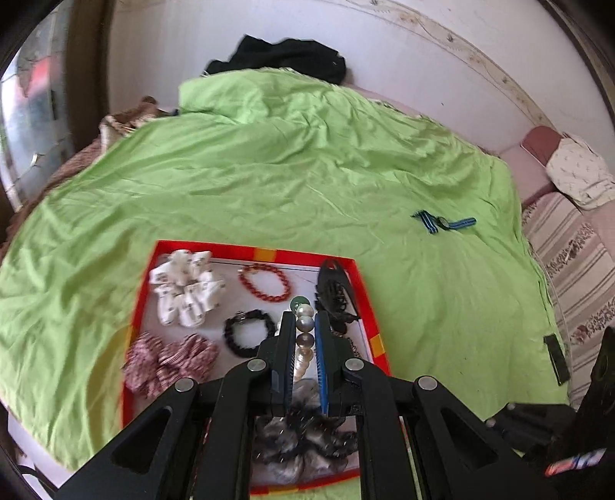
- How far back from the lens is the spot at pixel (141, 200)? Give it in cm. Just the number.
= 29.4
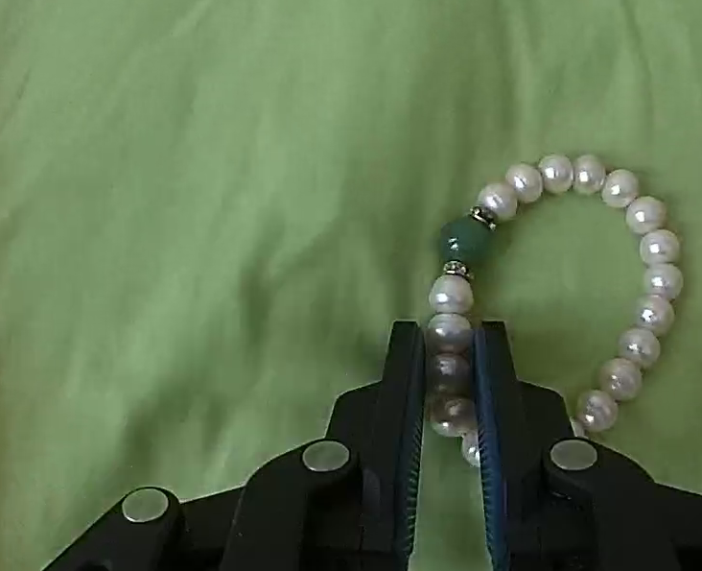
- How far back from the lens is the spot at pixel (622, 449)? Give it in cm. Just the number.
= 11.7
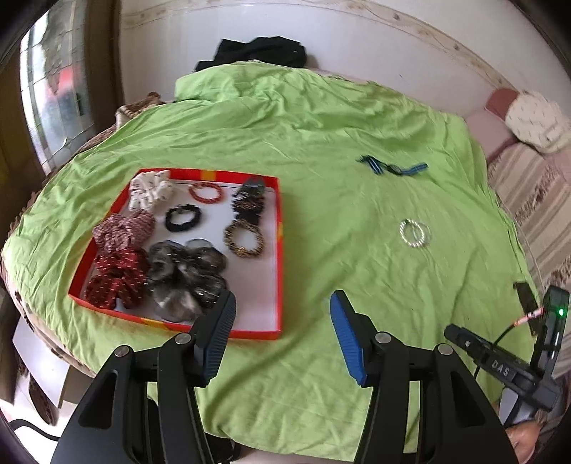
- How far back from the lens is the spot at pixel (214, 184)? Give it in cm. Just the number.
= 36.4
